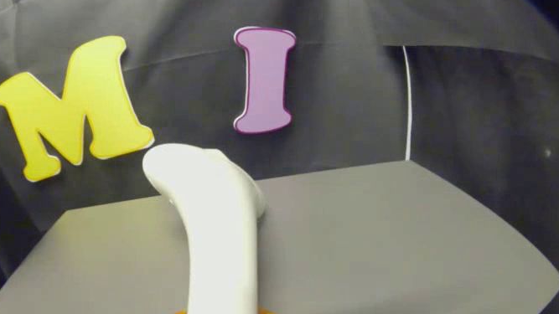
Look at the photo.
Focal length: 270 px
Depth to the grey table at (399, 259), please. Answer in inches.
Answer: 7.2
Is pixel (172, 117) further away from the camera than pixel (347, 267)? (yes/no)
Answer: yes
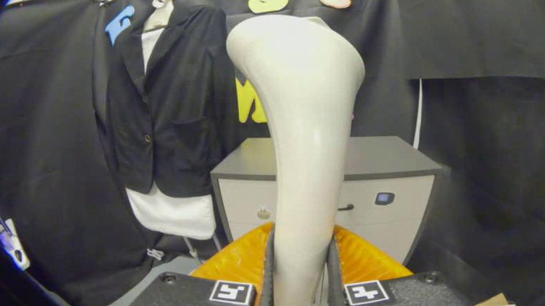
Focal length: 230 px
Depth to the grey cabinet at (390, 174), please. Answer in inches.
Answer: 17.1
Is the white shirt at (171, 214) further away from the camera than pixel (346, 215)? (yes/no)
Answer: yes
